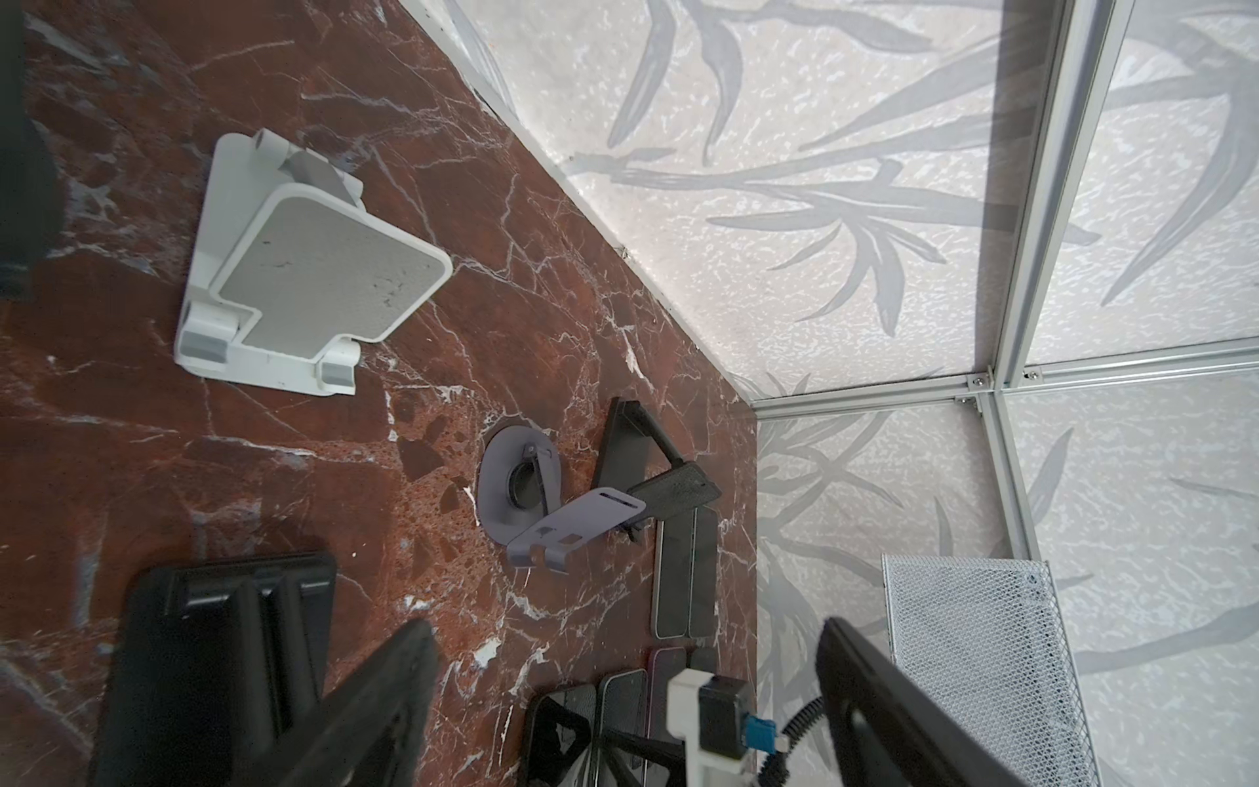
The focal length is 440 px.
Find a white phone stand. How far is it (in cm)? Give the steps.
Location: (320, 273)
Endpoints: (195, 245), (431, 295)
Size in pixels = sqrt((431 - 195)^2 + (295 - 245)^2) = 241 px
True size ≈ 10.3 cm
Distance = focal length * true size / size in pixels = 440 * 10.3 / 241 = 18.8 cm
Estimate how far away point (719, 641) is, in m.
0.594
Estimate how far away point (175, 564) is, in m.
0.178
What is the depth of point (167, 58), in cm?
19.5
